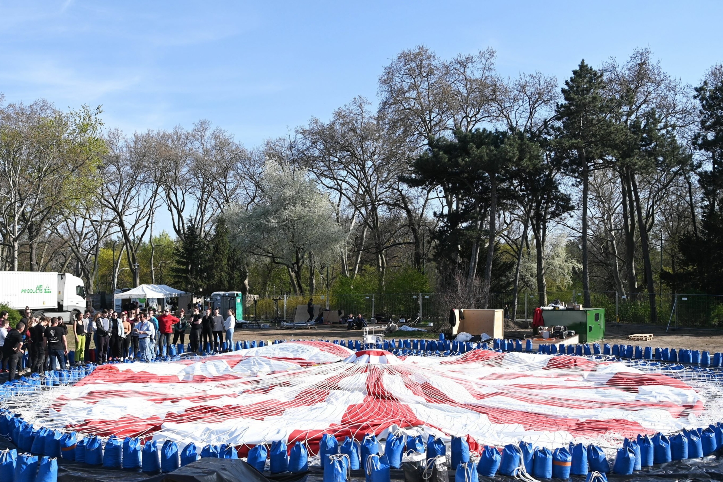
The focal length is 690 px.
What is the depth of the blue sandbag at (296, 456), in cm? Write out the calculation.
Opposite edges: (298, 441), (297, 472)
True size ≈ 36.5 cm
Size in pixels = sqrt((298 - 297)^2 + (472 - 441)^2) = 31 px
Depth = focal length * true size / size in pixels = 690 * 36.5 / 31 = 812.4 cm
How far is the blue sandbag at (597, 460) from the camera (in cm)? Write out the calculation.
Opposite edges: (595, 445), (600, 472)
True size ≈ 32.1 cm
Size in pixels = sqrt((600 - 595)^2 + (472 - 445)^2) = 27 px
Depth = focal length * true size / size in pixels = 690 * 32.1 / 27 = 820.3 cm
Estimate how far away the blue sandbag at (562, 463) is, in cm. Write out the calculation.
Opposite edges: (562, 447), (561, 479)
True size ≈ 37.4 cm
Size in pixels = sqrt((562 - 561)^2 + (479 - 447)^2) = 32 px
Depth = focal length * true size / size in pixels = 690 * 37.4 / 32 = 806.4 cm
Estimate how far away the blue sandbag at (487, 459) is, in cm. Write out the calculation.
Opposite edges: (494, 447), (484, 476)
True size ≈ 34.5 cm
Size in pixels = sqrt((494 - 484)^2 + (476 - 447)^2) = 31 px
Depth = focal length * true size / size in pixels = 690 * 34.5 / 31 = 767.9 cm
